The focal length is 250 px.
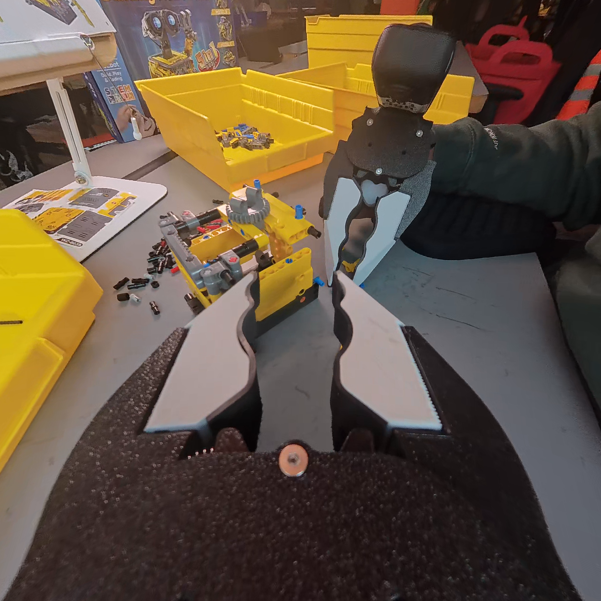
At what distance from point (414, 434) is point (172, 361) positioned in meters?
0.072

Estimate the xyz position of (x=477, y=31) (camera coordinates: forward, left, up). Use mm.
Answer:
(2670, -1871, 2845)

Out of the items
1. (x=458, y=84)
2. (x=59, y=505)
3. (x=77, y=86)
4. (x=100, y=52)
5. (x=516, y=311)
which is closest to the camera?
(x=59, y=505)

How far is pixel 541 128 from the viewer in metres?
0.289

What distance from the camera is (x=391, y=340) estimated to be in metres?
0.088

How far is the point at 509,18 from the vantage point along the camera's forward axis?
2.999 m

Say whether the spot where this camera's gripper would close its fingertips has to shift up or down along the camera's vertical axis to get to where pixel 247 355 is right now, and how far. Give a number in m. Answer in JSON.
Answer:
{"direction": "down", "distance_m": 0.032}

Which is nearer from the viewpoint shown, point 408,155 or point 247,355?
point 247,355

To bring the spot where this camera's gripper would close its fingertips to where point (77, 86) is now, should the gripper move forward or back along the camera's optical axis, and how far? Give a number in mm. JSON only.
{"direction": "forward", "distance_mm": 1456}

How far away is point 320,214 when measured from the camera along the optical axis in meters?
0.281

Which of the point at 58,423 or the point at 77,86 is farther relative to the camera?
the point at 77,86

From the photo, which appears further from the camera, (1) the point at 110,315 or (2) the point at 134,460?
(1) the point at 110,315

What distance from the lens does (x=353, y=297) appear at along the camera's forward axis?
0.111 m

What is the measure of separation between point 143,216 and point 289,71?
2.370ft

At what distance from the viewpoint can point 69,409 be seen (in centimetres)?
18.4

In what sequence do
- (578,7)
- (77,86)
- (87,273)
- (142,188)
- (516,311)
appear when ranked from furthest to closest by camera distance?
(578,7) → (77,86) → (142,188) → (516,311) → (87,273)

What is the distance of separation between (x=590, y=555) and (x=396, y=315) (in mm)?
171

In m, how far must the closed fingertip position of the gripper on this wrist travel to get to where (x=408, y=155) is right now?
0.161

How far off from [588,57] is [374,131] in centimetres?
115.1

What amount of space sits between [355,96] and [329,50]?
1.213 feet

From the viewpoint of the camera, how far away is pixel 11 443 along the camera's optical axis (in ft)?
0.481

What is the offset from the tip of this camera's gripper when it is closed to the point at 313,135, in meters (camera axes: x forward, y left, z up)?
(0.251, -0.021, 0.250)

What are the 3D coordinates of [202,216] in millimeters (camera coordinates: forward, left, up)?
(174, 68, 58)

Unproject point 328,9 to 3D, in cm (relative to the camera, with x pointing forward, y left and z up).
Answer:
(342.8, -37.7, 396.0)

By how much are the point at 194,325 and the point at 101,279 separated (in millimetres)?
250

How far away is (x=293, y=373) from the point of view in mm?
201

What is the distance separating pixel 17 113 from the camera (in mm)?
1552
